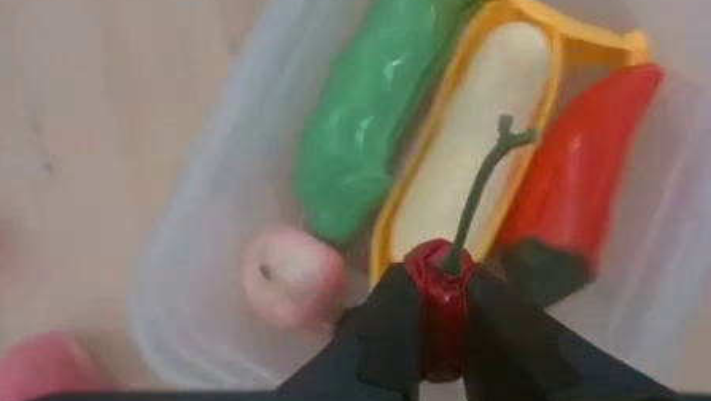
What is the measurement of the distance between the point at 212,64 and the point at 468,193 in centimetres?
10.8

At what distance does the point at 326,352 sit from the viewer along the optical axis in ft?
0.220

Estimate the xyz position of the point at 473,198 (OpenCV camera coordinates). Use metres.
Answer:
(0.031, -0.001, 0.135)

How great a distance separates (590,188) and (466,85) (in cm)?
4.9

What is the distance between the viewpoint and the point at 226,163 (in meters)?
0.188

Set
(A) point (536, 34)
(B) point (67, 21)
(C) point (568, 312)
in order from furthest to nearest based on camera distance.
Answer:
(B) point (67, 21) > (C) point (568, 312) > (A) point (536, 34)

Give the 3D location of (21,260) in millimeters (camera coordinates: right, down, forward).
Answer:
(-117, 21, 185)

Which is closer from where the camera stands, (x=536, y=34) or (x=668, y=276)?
(x=536, y=34)

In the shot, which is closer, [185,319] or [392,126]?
[392,126]

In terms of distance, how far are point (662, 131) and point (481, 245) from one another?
9.0cm

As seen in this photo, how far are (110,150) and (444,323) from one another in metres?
0.150

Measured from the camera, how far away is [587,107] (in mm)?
161

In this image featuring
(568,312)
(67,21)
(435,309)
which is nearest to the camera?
(435,309)

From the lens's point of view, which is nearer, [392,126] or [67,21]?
[392,126]

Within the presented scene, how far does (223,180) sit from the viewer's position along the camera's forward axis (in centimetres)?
18.7

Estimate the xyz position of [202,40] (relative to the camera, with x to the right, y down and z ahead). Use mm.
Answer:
(-57, -59, 196)

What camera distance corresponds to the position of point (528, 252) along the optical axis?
152 mm

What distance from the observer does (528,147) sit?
6.07 inches

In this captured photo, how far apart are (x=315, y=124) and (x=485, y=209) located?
0.056 metres

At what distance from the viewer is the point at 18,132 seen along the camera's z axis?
19.3 cm

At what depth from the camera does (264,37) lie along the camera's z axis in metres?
0.195

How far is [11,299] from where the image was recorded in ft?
0.601

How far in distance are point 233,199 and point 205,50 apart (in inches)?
2.26
